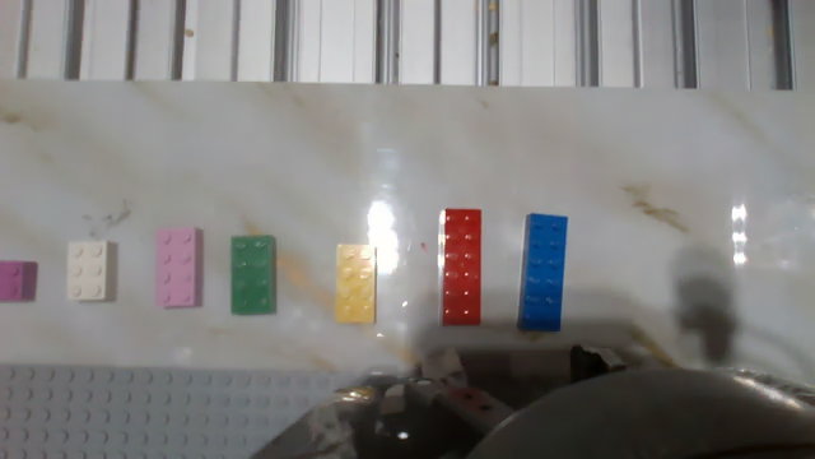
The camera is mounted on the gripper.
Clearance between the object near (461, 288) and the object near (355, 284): 28 mm
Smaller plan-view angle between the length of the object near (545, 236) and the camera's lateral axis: 85°
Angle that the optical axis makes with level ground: 83°
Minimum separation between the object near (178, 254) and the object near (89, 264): 17 mm
